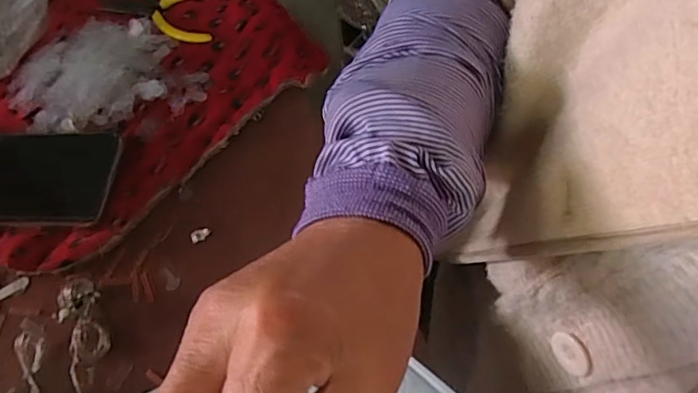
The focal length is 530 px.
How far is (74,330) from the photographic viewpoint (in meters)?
0.326

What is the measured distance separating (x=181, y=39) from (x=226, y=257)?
0.206 meters

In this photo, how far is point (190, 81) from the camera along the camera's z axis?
421 millimetres

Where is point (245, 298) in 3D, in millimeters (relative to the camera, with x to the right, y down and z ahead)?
(-33, 32, 169)

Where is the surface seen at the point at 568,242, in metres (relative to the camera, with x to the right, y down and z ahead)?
(0.101, 0.021, 0.253)

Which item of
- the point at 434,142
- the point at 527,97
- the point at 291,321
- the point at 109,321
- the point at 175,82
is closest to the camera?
the point at 291,321

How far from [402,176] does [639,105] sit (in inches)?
3.78

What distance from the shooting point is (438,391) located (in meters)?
0.300

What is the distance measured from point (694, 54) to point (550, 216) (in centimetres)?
9.3

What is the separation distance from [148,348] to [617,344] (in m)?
0.265

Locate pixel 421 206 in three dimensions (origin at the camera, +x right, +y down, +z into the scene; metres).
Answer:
(0.030, 0.004, 0.229)

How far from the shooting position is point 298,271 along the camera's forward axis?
0.181 metres

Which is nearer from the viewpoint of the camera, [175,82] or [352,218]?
[352,218]

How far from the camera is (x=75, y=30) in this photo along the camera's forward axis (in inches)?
17.98

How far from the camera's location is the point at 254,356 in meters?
0.159

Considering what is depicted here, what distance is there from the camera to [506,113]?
12.30 inches

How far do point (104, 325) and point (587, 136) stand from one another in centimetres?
29.5

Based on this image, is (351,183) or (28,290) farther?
(28,290)

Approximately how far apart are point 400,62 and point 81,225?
0.797 feet

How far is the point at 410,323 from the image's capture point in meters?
0.203

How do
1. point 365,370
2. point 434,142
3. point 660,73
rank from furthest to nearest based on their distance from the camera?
1. point 434,142
2. point 660,73
3. point 365,370

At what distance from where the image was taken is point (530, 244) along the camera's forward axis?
10.94 inches

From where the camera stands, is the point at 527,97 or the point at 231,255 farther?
the point at 231,255
